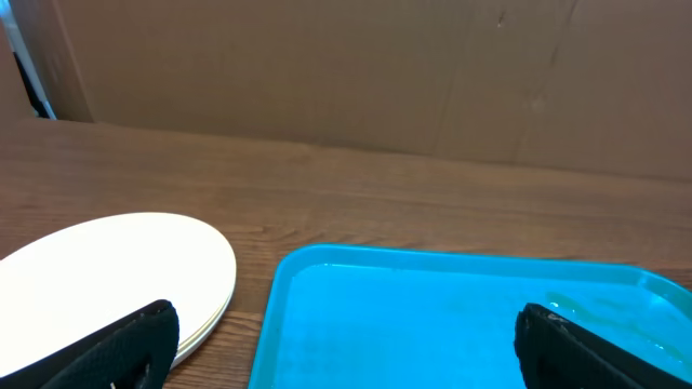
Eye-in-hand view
How much do the fingers need to go left or right to get in line with the white plate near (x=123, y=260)? Reply in plain English. Answer: From here, 209 millimeters to the left.
What advance is still needed to bring the fingertips level with the white plate? Reply in plain English. Answer: Approx. 194 millimeters.
